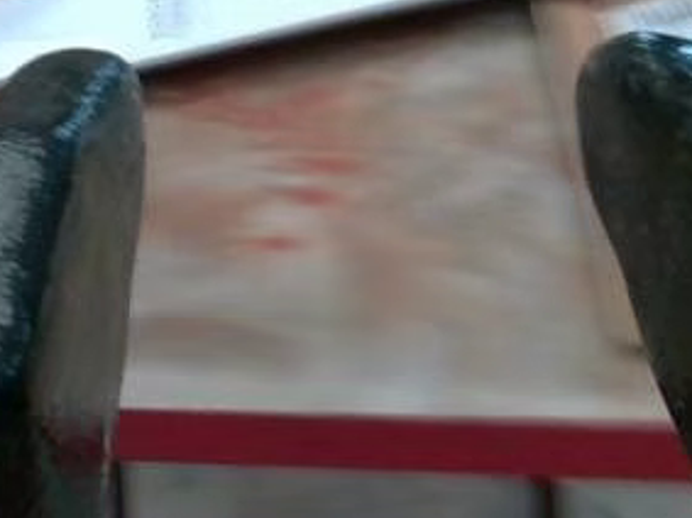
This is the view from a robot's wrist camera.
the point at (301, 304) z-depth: 0.273 meters
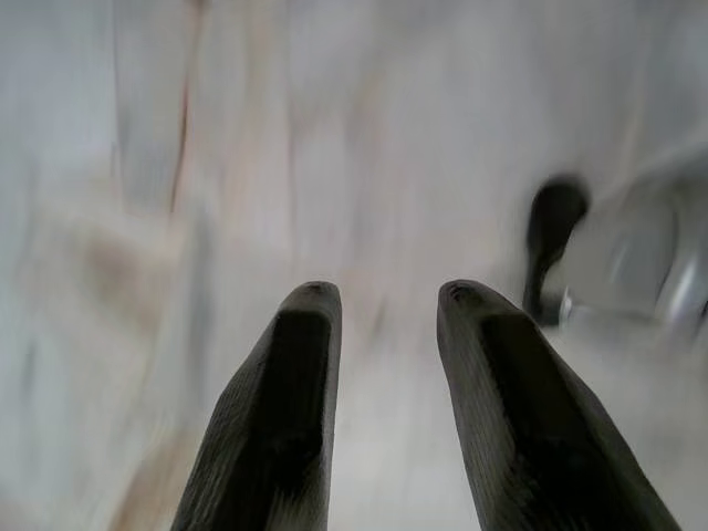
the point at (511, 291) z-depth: 0.603 meters
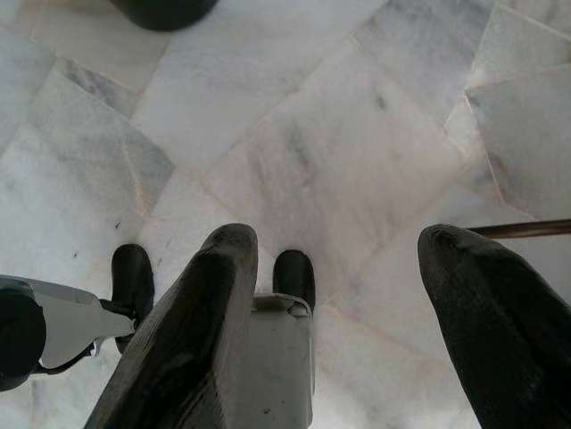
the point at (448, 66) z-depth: 0.637 meters
